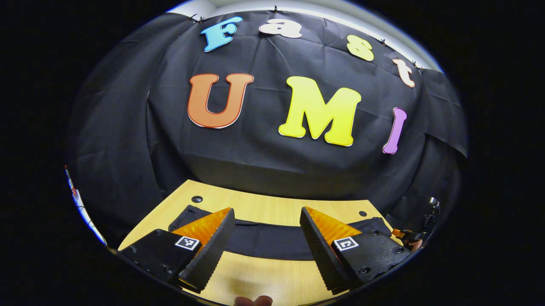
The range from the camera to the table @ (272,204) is 603 millimeters.
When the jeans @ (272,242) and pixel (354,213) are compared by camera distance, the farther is pixel (354,213).
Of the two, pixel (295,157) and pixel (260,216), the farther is pixel (295,157).
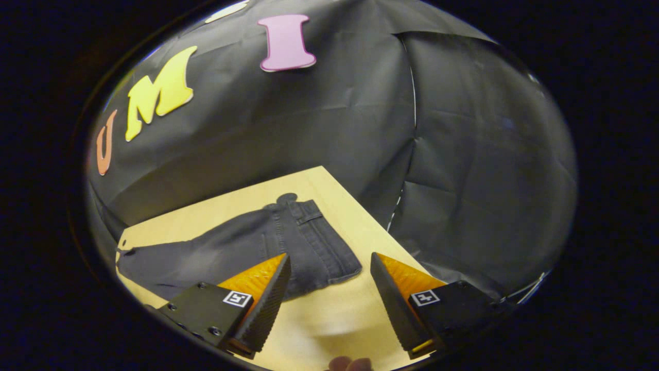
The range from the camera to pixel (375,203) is 727 millimeters.
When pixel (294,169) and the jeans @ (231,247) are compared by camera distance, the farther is pixel (294,169).
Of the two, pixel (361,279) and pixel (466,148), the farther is pixel (466,148).
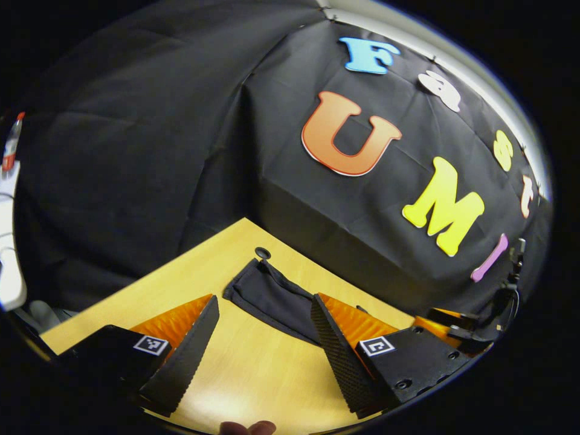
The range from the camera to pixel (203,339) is 91 millimeters.
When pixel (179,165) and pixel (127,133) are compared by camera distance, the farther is pixel (179,165).
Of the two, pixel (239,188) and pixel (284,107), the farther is pixel (239,188).
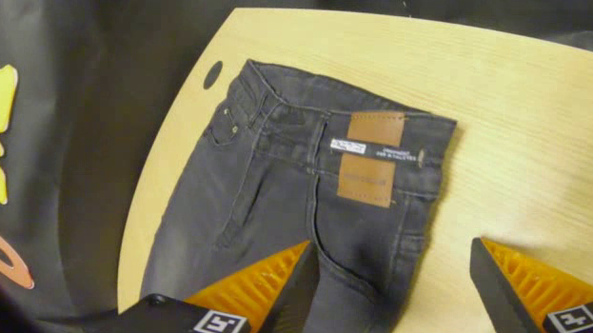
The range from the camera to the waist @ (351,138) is 179 millimeters.
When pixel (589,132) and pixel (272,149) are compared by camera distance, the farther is pixel (272,149).
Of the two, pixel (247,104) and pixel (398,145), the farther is pixel (247,104).
